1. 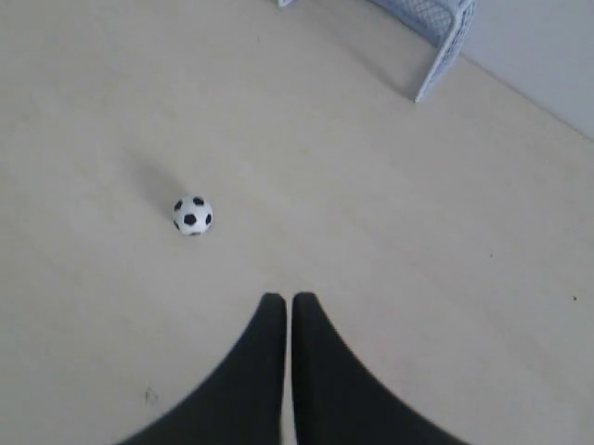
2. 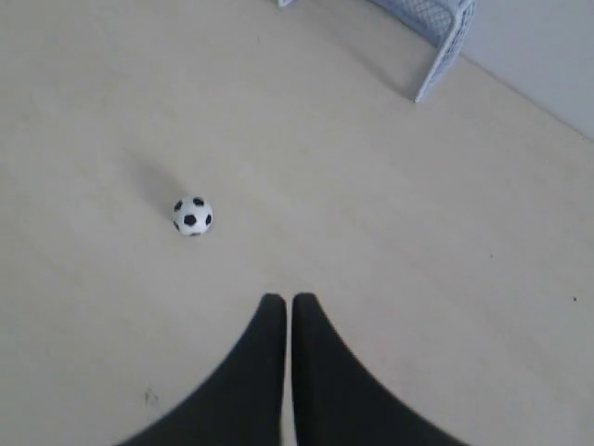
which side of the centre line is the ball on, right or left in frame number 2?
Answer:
left
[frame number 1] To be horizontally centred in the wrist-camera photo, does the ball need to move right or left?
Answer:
right
